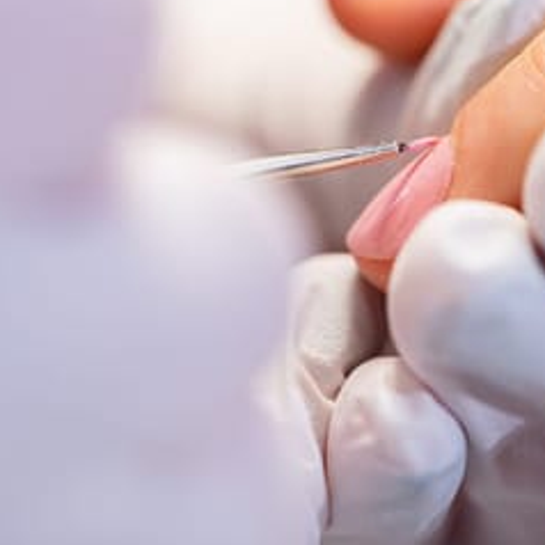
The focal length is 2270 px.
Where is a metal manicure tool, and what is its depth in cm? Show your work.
Pixel: (326, 159)
Opposite edges: (232, 172), (433, 143)
Span in pixels = sqrt((433 - 232)**2 + (172 - 143)**2) = 203 px
True span ~ 2.1 cm
Distance = focal length * true span / span in pixels = 2270 * 2.1 / 203 = 23.5 cm
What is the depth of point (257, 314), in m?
0.191
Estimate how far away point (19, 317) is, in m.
0.186
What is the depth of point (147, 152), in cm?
19.3
